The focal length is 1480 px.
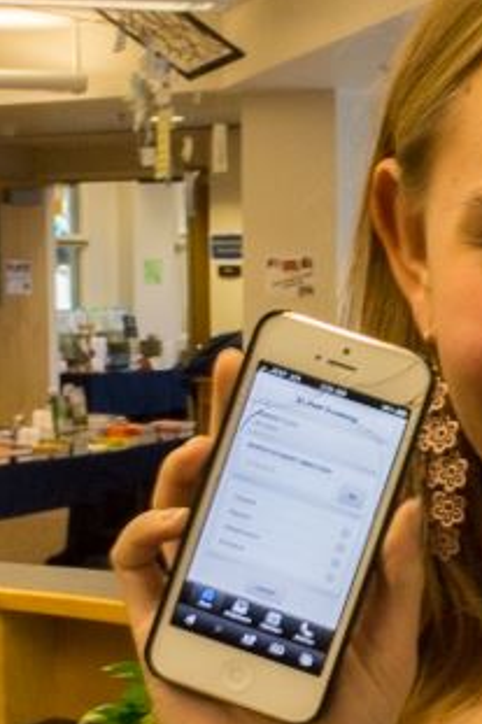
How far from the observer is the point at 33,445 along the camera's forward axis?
22.3 feet

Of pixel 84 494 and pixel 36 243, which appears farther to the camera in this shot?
pixel 36 243

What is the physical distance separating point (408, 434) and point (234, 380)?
107mm

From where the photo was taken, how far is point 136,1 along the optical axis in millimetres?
5288

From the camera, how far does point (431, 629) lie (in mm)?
1067

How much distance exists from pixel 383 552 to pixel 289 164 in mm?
7674

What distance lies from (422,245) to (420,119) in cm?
9

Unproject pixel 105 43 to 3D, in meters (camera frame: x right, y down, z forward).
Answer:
(-0.78, -1.85, 8.80)

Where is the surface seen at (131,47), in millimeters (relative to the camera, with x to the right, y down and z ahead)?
(-625, -1803, 8670)

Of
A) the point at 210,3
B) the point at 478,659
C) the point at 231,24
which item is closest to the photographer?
the point at 478,659

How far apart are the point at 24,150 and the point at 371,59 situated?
582 cm

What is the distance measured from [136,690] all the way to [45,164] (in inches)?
440

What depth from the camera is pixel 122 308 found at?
1613cm

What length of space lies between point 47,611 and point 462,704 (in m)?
1.82

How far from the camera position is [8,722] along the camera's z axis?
109 inches

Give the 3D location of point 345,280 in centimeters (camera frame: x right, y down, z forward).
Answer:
(8, -6, 113)

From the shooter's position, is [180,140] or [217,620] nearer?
[217,620]

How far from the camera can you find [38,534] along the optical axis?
9.29m

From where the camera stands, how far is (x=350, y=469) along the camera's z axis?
0.85 meters

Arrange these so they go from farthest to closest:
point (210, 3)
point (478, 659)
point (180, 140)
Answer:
point (180, 140) → point (210, 3) → point (478, 659)

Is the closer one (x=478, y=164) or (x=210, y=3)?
(x=478, y=164)

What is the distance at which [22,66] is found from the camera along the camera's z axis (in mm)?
8913

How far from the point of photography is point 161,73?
679cm
